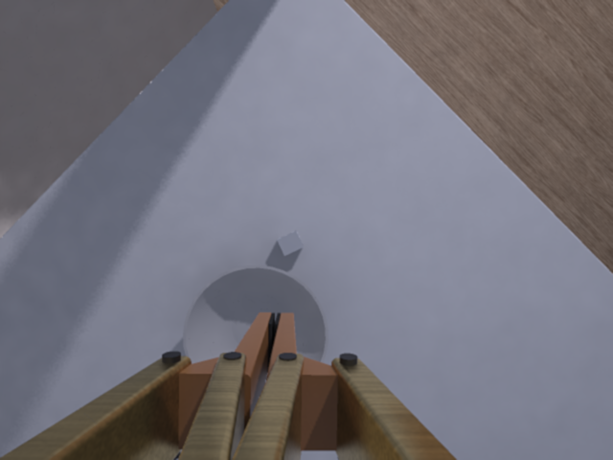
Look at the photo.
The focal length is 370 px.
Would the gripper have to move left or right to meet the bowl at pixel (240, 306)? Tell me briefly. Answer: Left for the bowl.
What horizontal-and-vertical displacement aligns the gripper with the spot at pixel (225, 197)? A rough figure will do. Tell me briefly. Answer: 80 millimetres left and 72 millimetres up.
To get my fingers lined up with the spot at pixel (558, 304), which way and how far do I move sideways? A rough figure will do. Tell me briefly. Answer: Approximately 322 millimetres right.
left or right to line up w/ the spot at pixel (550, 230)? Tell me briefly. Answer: Right, judging by the image.
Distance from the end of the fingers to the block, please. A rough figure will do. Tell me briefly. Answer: 277 millimetres in a straight line.
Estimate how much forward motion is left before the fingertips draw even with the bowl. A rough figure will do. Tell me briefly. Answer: Roughly 289 millimetres ahead of the tips.
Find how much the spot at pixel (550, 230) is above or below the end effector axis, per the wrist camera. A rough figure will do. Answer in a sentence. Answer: Offset is 33 millimetres up.
